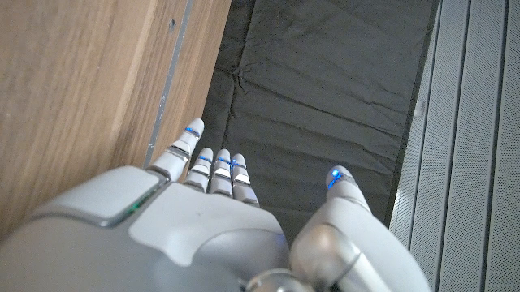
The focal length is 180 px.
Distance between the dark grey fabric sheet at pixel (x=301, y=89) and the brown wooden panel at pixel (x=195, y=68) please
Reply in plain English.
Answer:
Roughly 0.453 m in a straight line.
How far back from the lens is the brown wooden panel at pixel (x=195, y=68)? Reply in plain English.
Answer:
It's roughly 0.357 m from the lens.
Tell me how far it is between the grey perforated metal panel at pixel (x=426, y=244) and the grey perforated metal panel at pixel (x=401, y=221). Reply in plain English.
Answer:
Roughly 0.208 m in a straight line.
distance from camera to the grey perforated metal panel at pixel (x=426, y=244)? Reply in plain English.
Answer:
Close to 1.252 m.
